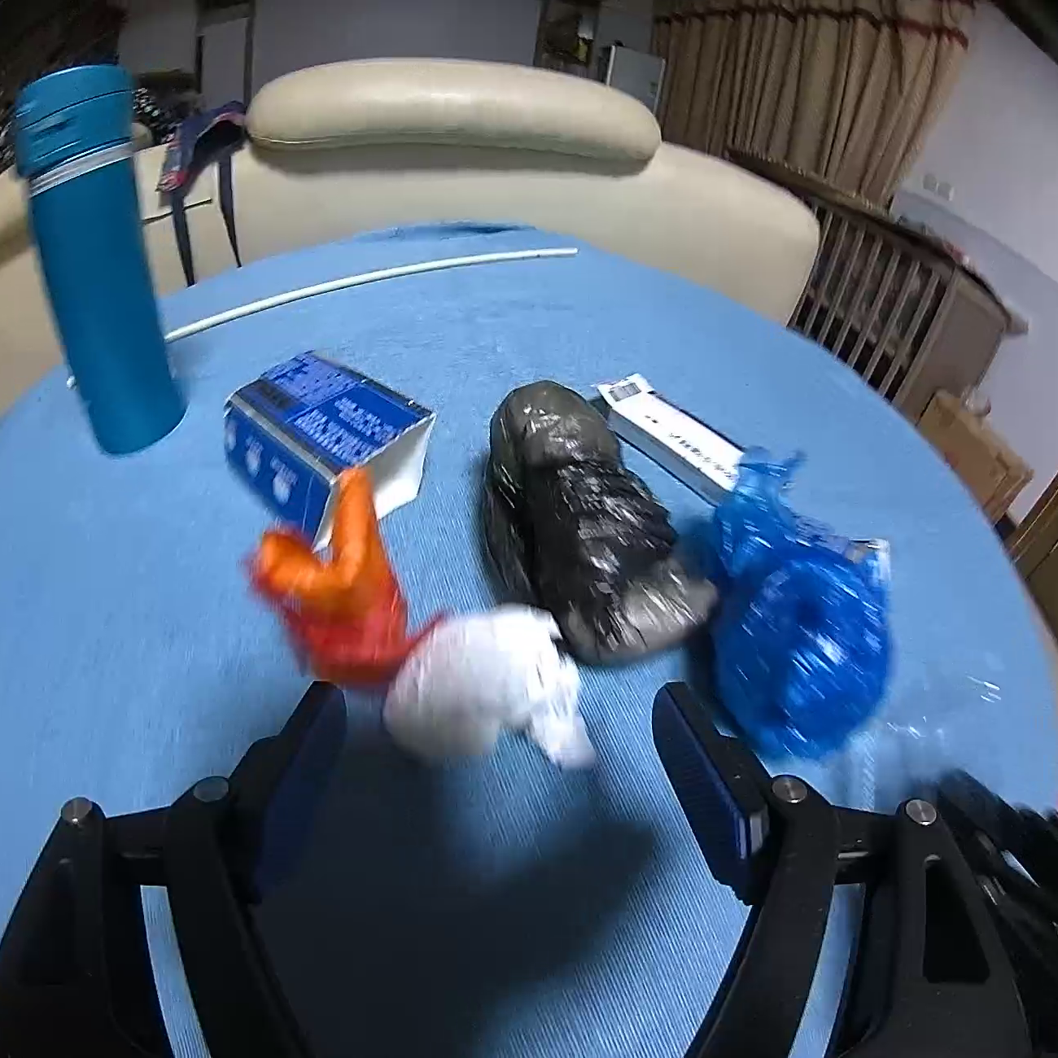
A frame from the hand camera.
> If the image were mirrored left to right before planning, on which side, right or left, would the orange bag at (333, 587) appear?
A) left
B) right
B
> If this photo were flipped left-to-right, on which side would the blue box at (326, 439) appear, left or right?
A) left
B) right
B
> Going by the picture, should the blue box at (326, 439) be shifted left or right to make it less off-centre?
A) right
B) left
A
